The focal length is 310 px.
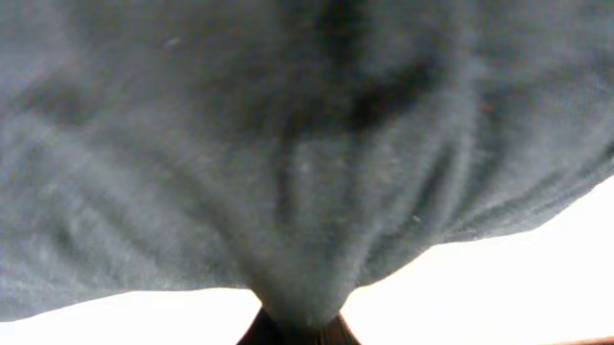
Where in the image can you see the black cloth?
(297, 192)

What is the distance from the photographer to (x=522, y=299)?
199 mm

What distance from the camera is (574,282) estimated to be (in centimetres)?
19.1

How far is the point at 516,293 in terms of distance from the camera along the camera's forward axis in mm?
193

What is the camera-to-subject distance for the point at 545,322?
227 millimetres

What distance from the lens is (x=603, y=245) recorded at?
0.17 metres
